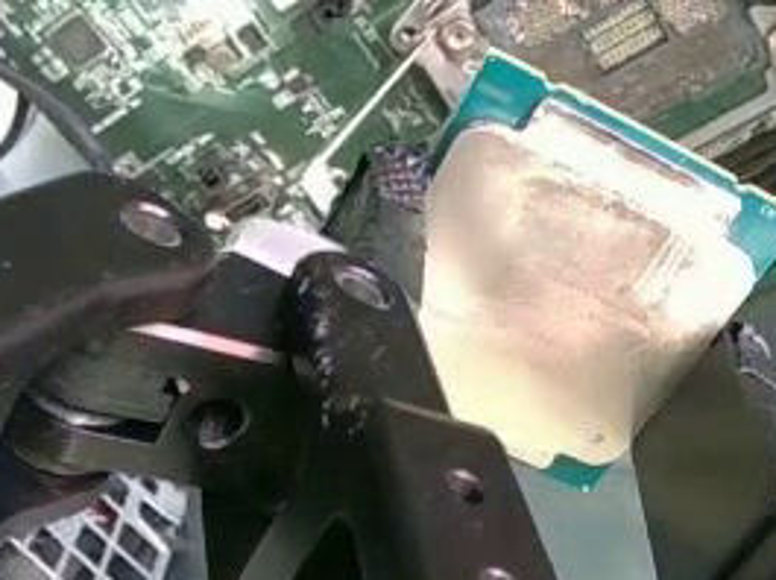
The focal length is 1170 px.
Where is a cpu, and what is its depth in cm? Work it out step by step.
Pixel: (578, 273)
Opposite edges: (427, 207), (699, 356)
Apparent size = sqrt((699 - 427)**2 + (356 - 207)**2) = 310 px
Actual size ~ 4.1 cm
Depth = focal length * actual size / apparent size = 1170 * 4.1 / 310 = 15.5 cm
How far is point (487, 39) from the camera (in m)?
0.29
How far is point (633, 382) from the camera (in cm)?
15.4
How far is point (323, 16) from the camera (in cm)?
29.2
